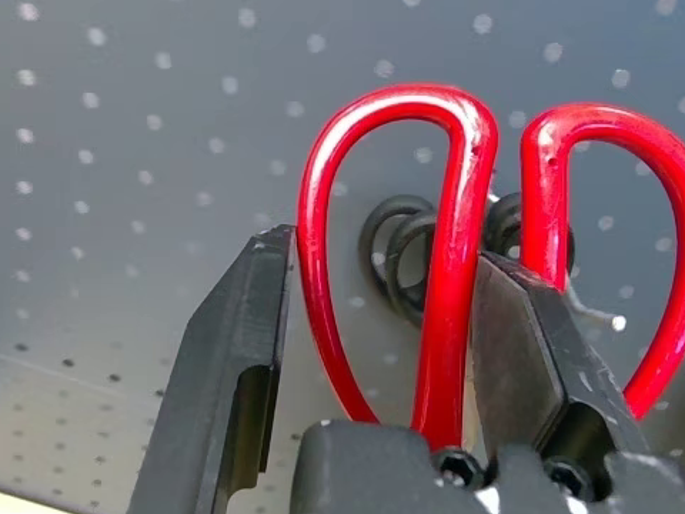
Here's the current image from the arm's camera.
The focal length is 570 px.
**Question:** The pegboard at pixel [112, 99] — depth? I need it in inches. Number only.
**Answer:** 7.8

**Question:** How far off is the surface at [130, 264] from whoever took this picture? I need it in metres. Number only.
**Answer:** 0.243

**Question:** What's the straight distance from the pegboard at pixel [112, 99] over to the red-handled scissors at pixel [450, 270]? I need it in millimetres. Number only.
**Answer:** 146

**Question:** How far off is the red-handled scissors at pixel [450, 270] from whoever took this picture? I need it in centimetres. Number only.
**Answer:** 11.4

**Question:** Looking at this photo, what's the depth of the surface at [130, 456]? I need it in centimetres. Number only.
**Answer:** 32.2

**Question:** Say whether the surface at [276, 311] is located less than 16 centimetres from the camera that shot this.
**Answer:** yes

